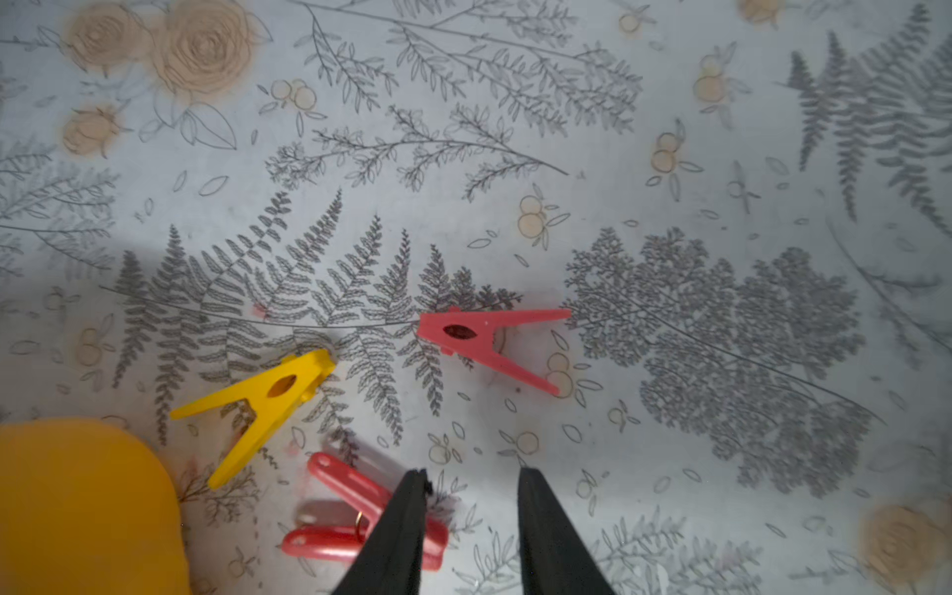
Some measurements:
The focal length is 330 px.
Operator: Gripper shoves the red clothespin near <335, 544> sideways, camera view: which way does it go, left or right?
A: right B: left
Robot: B
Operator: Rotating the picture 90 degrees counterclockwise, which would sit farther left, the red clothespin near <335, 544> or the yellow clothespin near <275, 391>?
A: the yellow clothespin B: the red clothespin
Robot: A
